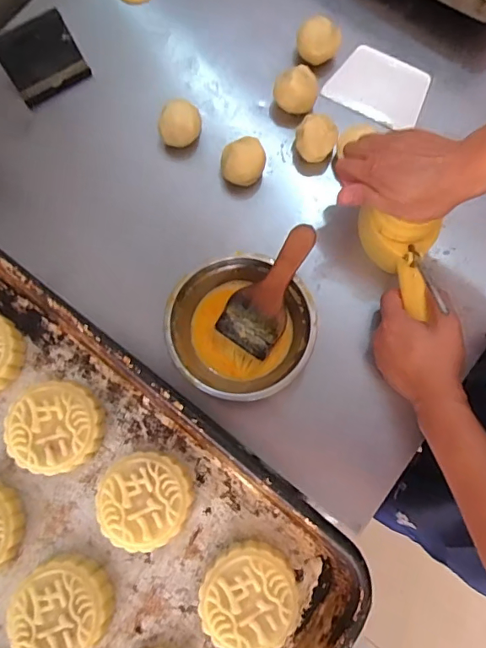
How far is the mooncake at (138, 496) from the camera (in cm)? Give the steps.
Edges: (144, 451), (144, 553)
Physical size ≈ 7.4 cm
Size in pixels = 553 − 451 = 102 px
Focal length ≈ 470 px
Distance from the camera = focal length × physical size ÷ size in pixels = 470 × 7.4 ÷ 102 = 34.1 cm
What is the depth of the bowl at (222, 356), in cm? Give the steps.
Edges: (164, 327), (317, 327)
Physical size ≈ 18.0 cm
Size in pixels = 317 − 164 = 153 px
Distance from the camera = focal length × physical size ÷ size in pixels = 470 × 18.0 ÷ 153 = 55.3 cm
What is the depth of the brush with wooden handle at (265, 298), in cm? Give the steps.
Edges: (312, 226), (236, 345)
Physical size ≈ 16.1 cm
Size in pixels = √((312 − 236)² + (345 − 226)²) = 141 px
Distance from the camera = focal length × physical size ÷ size in pixels = 470 × 16.1 ÷ 141 = 53.7 cm
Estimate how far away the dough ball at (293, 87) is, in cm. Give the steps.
Edges: (297, 65), (297, 115)
Physical size ≈ 6.6 cm
Size in pixels = 115 − 65 = 50 px
Distance from the camera = focal length × physical size ÷ size in pixels = 470 × 6.6 ÷ 50 = 62.0 cm
